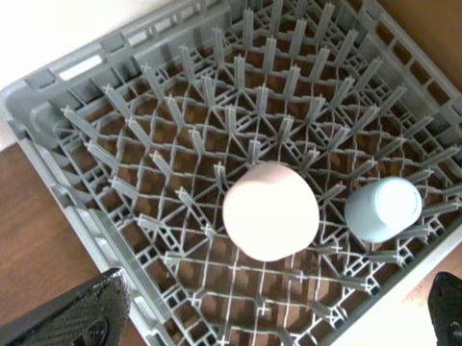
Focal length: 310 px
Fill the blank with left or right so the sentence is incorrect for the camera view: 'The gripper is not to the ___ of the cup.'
left

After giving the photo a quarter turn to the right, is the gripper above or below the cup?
above

